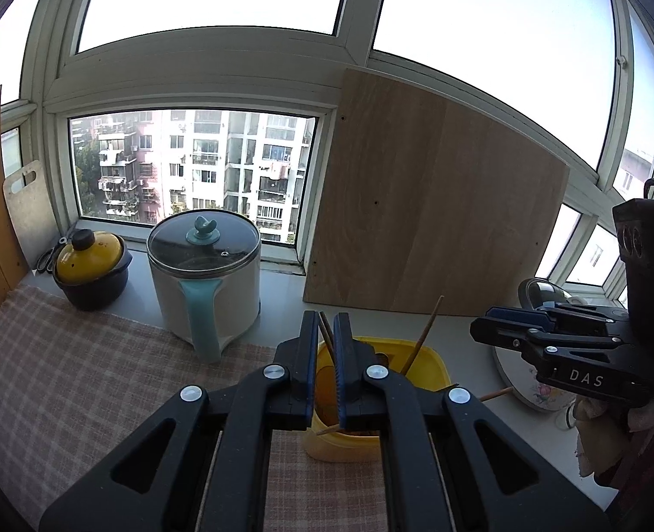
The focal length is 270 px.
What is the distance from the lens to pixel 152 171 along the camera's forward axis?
18.59 inches

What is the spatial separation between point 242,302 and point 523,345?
333 mm

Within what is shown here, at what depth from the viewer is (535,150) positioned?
0.380 meters

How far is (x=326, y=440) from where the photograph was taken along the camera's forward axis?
18.0 cm

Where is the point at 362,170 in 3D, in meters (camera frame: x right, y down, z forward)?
(0.055, -0.148, 0.396)

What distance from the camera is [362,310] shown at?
0.514 meters

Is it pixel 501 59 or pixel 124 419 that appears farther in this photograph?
pixel 501 59

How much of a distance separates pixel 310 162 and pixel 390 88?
0.210 m

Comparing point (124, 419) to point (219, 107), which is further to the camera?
point (219, 107)

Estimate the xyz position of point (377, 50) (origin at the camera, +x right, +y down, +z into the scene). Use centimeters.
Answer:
(9.5, -39.4, 36.6)

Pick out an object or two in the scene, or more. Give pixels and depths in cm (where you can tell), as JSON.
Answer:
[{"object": "yellow-lidded dark pot", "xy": [92, 269]}, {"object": "chopstick", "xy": [326, 332]}, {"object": "large wooden board", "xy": [427, 221], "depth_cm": 44.0}]

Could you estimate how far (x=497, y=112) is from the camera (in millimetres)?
413

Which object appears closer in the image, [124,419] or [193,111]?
[124,419]

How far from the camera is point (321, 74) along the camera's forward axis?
33.9 centimetres

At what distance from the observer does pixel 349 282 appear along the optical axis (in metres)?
0.486

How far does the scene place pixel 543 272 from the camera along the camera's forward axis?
0.735 meters

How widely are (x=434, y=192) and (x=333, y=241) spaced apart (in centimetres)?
19.3

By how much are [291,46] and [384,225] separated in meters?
0.339
